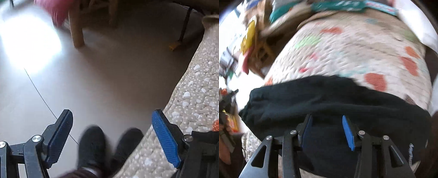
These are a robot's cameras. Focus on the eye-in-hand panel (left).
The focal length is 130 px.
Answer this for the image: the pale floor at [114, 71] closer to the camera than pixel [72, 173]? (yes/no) no
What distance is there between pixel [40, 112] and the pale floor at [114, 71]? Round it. Taking depth into account, pixel [40, 112] and the pale floor at [114, 71] are 0.38 m apart.
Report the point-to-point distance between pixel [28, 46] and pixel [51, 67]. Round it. The distance separating pixel [28, 46] and pixel [51, 67] is roughly 0.27 m.
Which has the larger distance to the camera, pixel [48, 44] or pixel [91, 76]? From the camera's viewpoint, the farther of pixel [48, 44] and pixel [91, 76] is pixel [48, 44].
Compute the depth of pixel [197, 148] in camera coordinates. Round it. In this image, the depth of pixel [197, 148] is roughly 0.06 m.
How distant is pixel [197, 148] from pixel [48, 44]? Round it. Straight-line distance, pixel [48, 44] to pixel [197, 148]: 0.80 m.
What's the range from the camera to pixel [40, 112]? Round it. The depth of pixel [40, 112] is 0.51 m.
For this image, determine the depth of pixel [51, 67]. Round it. The z-distance from the camera to pixel [51, 67] is 0.61 m.
